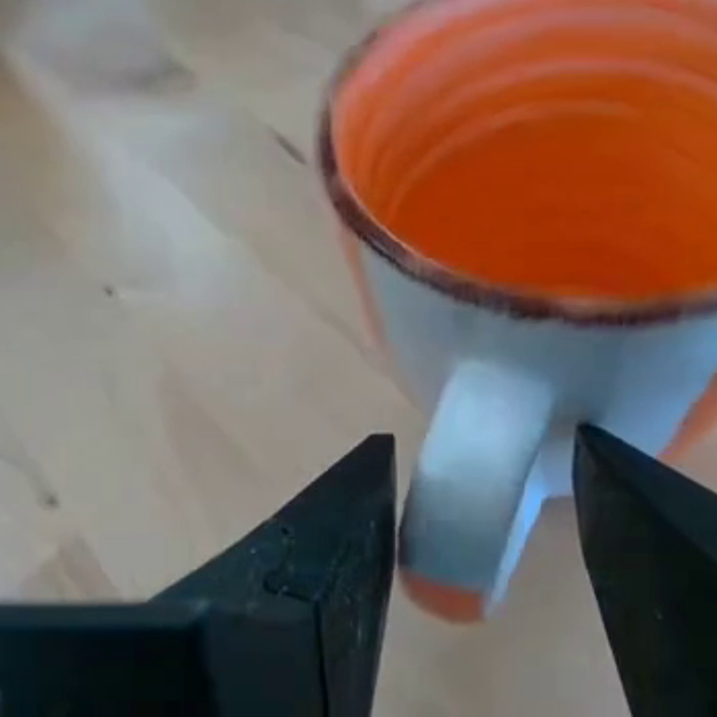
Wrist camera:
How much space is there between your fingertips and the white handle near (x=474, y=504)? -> 0.016 metres
